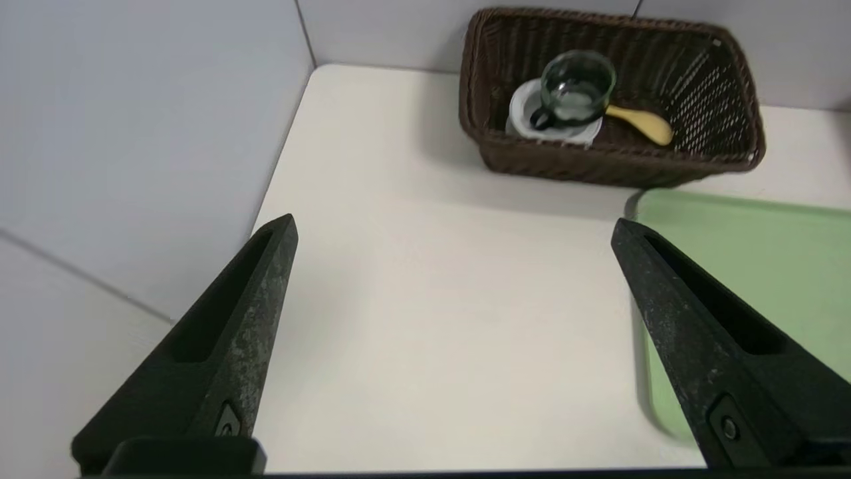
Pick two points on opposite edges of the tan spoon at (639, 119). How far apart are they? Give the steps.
True span ≈ 7.6 cm
Edges: (617, 106), (672, 138)
Span in pixels = sqrt((672 - 617)^2 + (138 - 106)^2) = 64 px
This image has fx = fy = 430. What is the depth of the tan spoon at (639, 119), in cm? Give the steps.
Distance from the camera = focal length * true span / span in pixels = 430 * 7.6 / 64 = 51.1 cm
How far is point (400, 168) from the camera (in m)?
0.52
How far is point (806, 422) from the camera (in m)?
0.06
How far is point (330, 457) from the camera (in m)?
0.38
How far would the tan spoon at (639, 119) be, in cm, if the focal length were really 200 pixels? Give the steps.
Distance from the camera = focal length * true span / span in pixels = 200 * 7.6 / 64 = 23.8 cm
